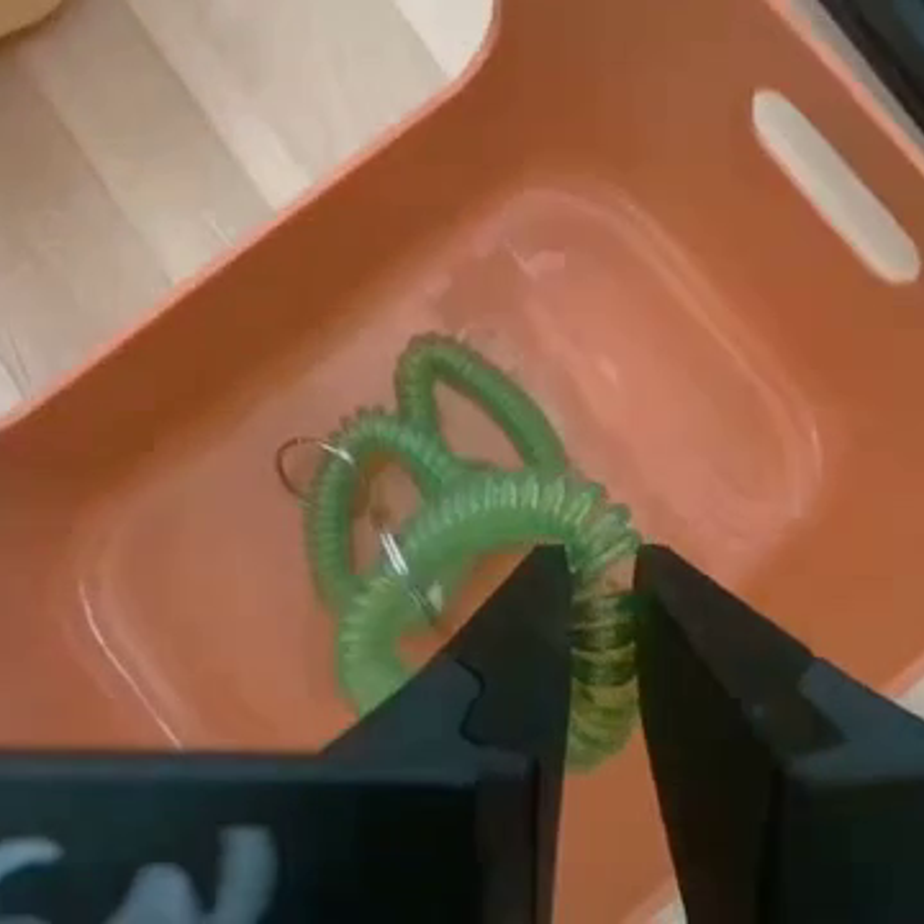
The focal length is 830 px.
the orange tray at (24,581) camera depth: 19 cm
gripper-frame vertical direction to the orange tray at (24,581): down
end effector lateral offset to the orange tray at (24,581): 13 cm left
